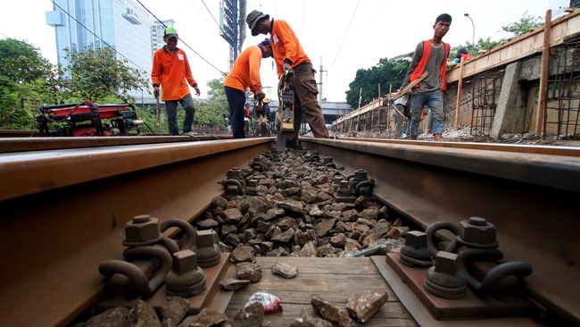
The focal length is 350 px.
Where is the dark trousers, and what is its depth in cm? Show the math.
Pixel: (307, 103)
Opposite edges: (302, 63), (315, 137)
Size in the image = √((315 − 302)² + (137 − 63)²) = 75 px
Physical size ≈ 83.1 cm
Depth = focal length × physical size / size in the image = 350 × 83.1 / 75 = 387.8 cm
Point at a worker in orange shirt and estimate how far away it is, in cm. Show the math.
Pixel: (299, 67)
Opposite edges: (256, 10), (320, 137)
Size in the image = √((320 − 256)² + (137 − 10)²) = 142 px
Physical size ≈ 155.9 cm
Depth = focal length × physical size / size in the image = 350 × 155.9 / 142 = 384.3 cm
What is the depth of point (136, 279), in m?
1.105
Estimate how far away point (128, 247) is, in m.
1.193
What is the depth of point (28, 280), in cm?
104.9
